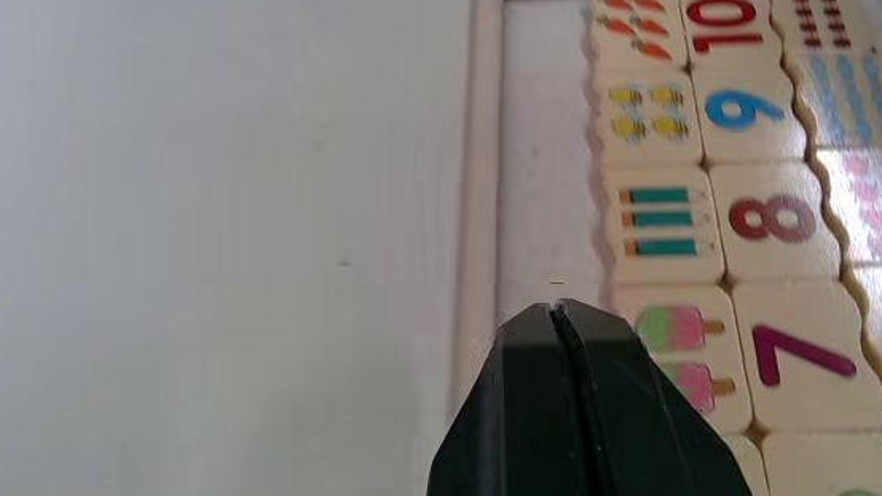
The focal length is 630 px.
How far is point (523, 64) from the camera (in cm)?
19.7
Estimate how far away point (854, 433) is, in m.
0.130
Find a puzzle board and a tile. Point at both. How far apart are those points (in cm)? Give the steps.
Puzzle board: pixel (704, 153), depth: about 16.9 cm
Tile: pixel (812, 378), depth: about 13.6 cm
Offset in the image plane: about 5.6 cm
Depth offset = 16.9 - 13.6 = 3.3 cm
Total distance = sqrt(offset in the image plane^2 + depth offset^2) = sqrt(5.6^2 + 3.3^2) = 6.5 cm
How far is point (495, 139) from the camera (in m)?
0.181
